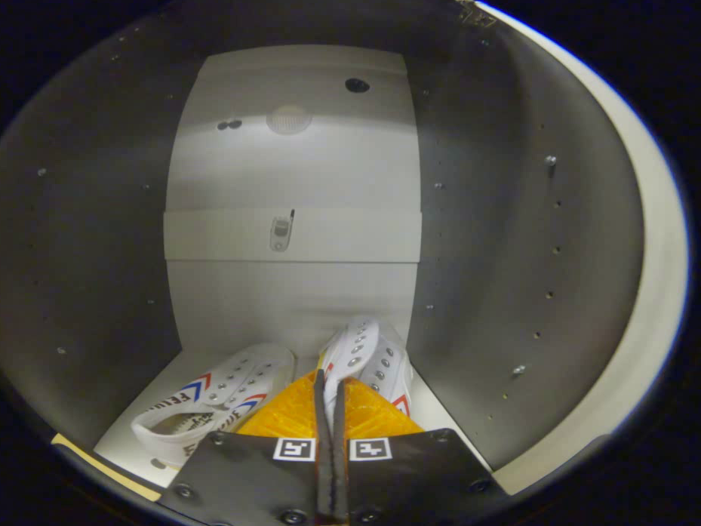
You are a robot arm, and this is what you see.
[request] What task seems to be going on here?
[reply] The gripper seems to be picking up or placing a white sneaker.
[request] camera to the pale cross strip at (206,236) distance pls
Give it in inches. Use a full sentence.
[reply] The camera is 10.5 inches from the pale cross strip at (206,236).
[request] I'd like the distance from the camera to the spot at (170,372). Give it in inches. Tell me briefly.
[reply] Somewhere near 8.7 inches.
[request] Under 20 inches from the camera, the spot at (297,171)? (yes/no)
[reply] Yes.
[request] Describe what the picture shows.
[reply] A gripper with orange-yellow fingers reaches toward white sneakers with red and blue markings inside a space with grey sides and a pale back panel.
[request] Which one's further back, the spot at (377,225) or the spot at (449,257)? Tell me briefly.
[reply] The spot at (377,225), by depth.
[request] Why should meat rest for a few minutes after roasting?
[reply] Resting helps the meat keep its juices when it is cut.
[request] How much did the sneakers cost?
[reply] The photo can't tell me that.
